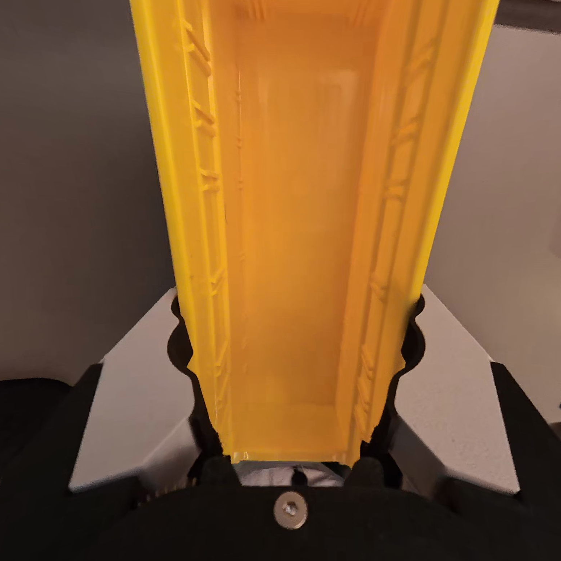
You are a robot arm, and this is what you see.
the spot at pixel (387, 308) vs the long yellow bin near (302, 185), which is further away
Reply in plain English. The farther one is the long yellow bin near (302, 185).
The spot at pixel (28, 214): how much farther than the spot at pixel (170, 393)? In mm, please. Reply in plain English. By about 224 mm.
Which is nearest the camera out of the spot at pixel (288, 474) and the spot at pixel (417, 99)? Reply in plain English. It looks like the spot at pixel (417, 99) is nearer.
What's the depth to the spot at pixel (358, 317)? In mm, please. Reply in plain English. About 177 mm.
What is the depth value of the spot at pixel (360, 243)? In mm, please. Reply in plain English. I'd estimate 178 mm.
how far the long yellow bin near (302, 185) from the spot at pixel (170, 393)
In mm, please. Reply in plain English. Around 150 mm.
